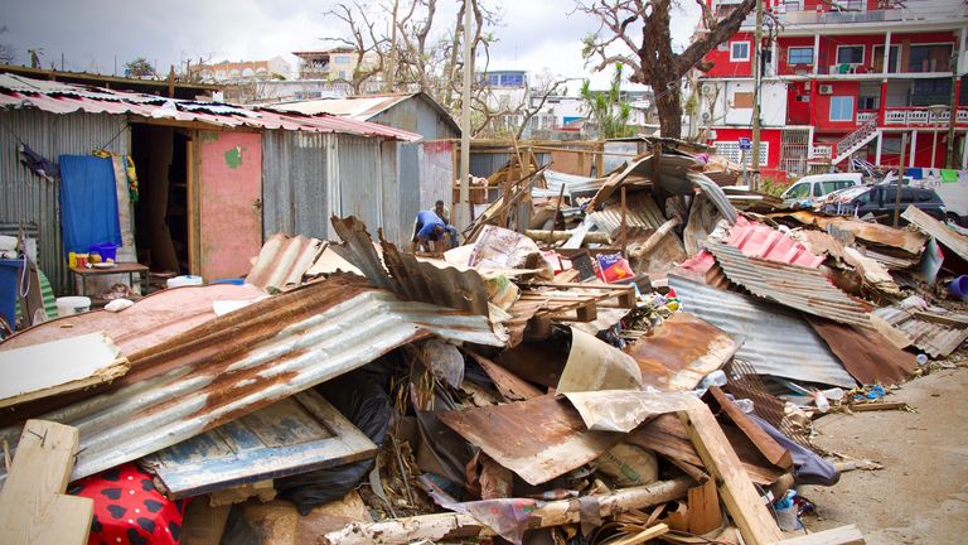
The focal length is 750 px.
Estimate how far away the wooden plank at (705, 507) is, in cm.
447.7
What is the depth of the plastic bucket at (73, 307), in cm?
725.4
